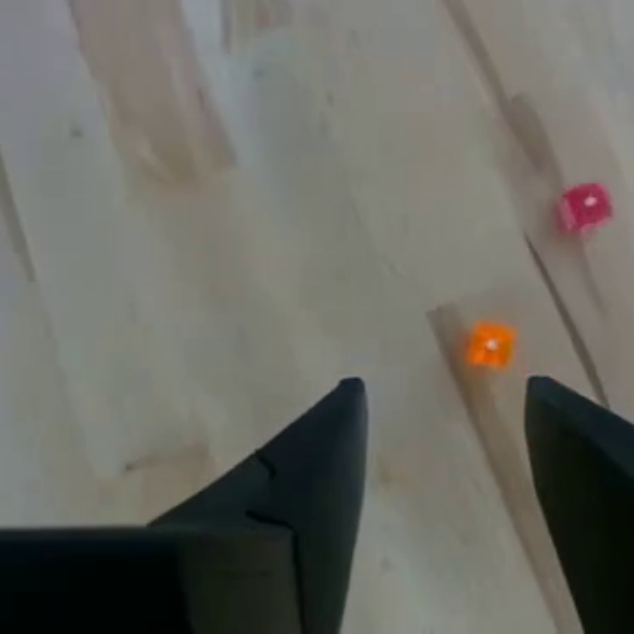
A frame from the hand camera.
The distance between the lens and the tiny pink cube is 196 mm.
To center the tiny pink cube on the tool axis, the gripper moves 51 mm right and 20 mm up.
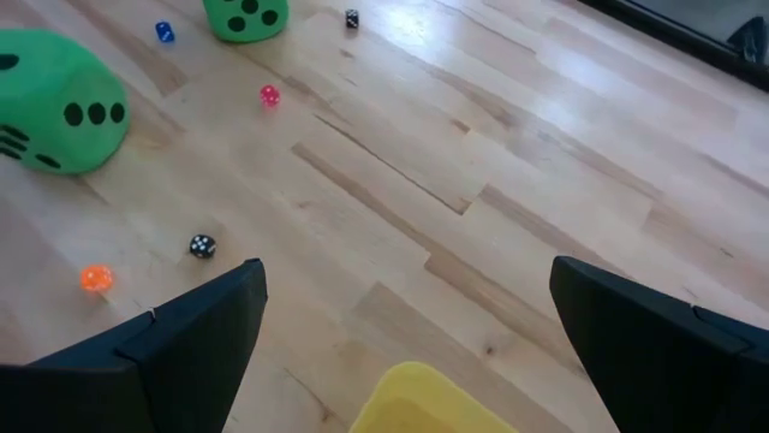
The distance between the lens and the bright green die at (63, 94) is 271 mm.
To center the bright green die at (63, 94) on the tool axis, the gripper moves 235 mm left and 38 mm up.
